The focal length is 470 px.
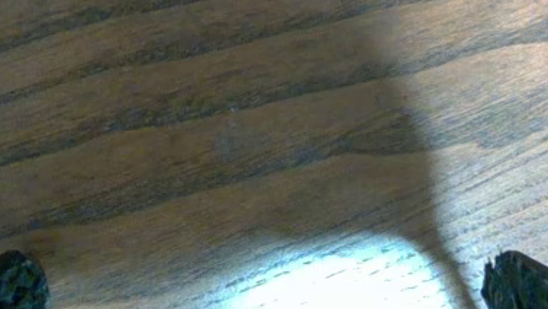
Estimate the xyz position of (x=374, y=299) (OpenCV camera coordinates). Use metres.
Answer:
(0.024, 0.034, 0.115)

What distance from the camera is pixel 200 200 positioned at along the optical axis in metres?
0.102

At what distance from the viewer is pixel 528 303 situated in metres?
0.086

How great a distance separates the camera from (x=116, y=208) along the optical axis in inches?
3.90

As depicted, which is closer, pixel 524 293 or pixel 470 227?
pixel 524 293

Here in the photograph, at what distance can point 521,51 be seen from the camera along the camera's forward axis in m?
0.108

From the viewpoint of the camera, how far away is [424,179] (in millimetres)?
111

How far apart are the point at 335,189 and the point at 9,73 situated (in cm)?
7.2

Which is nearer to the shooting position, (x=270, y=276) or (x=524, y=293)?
(x=524, y=293)

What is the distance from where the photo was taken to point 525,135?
11.3cm

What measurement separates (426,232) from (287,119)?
0.044 m

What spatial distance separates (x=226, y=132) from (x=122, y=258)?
3.5cm

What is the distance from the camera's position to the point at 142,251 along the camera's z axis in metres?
0.102

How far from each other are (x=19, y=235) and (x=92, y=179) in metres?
0.019

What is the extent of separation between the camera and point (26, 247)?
9.7 cm

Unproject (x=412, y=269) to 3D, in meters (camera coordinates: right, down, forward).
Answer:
(0.033, 0.027, 0.115)

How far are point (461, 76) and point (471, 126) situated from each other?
1.2 cm

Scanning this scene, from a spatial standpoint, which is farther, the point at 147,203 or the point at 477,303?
the point at 477,303

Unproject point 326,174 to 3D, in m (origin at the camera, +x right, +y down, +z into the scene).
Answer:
(0.012, 0.004, 0.106)

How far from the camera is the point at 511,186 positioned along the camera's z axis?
0.116 m

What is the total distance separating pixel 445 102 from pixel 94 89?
0.076 meters
